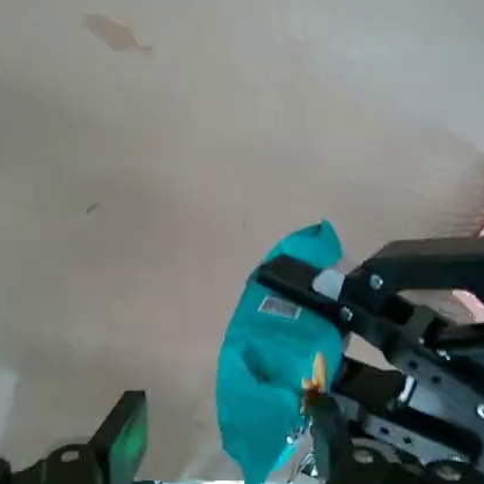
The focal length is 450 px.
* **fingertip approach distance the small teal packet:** 2.4 centimeters
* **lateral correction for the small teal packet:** right
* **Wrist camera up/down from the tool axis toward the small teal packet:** up
